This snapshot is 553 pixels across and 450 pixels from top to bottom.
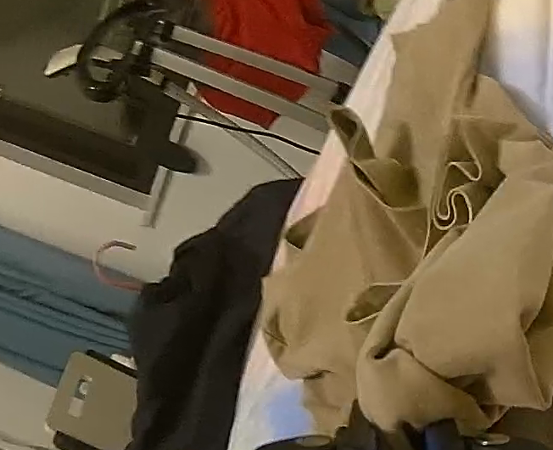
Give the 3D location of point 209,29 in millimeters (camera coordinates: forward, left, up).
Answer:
(1306, 154, 417)

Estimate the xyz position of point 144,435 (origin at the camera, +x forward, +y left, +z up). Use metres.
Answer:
(0.679, 0.156, -0.234)

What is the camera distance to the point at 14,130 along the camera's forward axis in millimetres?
1938

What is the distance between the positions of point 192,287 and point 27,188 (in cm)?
144.5

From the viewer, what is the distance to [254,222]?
0.744 metres

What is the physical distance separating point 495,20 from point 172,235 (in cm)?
168.0

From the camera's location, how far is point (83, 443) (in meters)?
1.348

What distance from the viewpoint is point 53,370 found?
2.080m

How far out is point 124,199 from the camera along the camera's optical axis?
6.374ft

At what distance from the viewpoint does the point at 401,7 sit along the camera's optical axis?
62.0 centimetres

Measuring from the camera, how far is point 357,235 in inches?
14.52

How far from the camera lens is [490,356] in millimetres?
125

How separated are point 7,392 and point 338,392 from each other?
1950 millimetres

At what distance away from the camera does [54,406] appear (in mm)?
1404

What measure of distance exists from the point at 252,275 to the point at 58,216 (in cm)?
143.9

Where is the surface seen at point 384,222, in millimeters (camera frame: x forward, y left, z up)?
(345, -60, 2)

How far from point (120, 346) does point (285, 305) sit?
5.571 feet

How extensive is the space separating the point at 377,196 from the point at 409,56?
0.428ft
